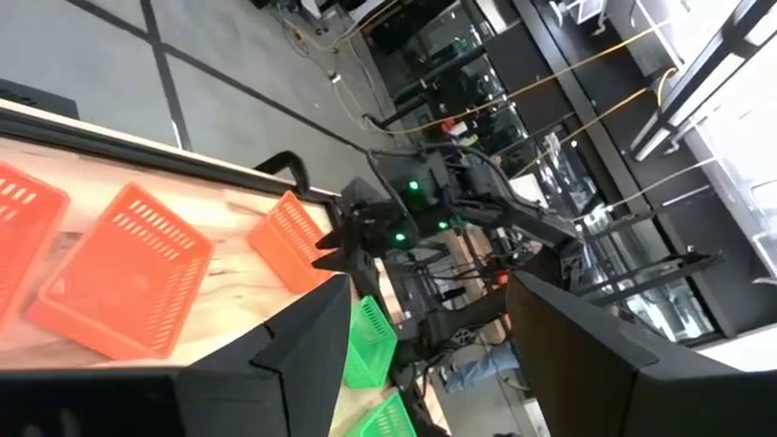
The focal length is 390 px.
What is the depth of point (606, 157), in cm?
360.0
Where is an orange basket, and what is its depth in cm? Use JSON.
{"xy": [117, 295], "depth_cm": 38.8}
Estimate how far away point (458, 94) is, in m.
4.314
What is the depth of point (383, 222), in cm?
49.2
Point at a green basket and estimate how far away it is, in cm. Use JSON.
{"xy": [373, 335], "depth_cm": 77.9}
